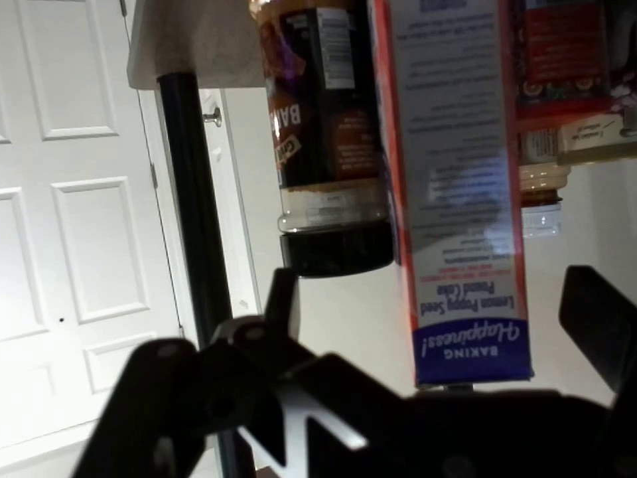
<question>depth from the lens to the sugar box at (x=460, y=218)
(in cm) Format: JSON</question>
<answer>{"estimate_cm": 15.1}</answer>
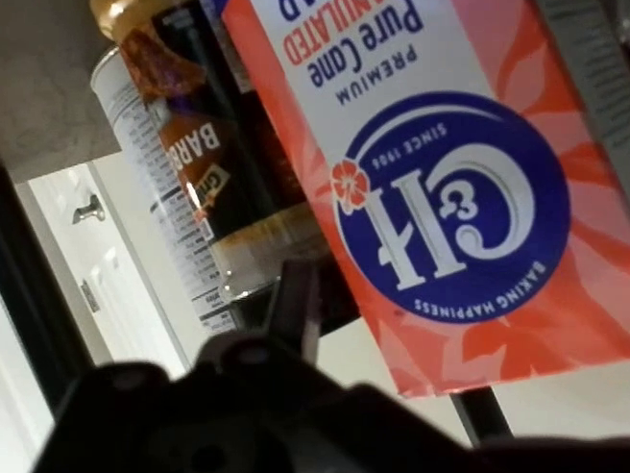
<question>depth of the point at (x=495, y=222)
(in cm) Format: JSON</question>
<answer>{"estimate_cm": 16.3}</answer>
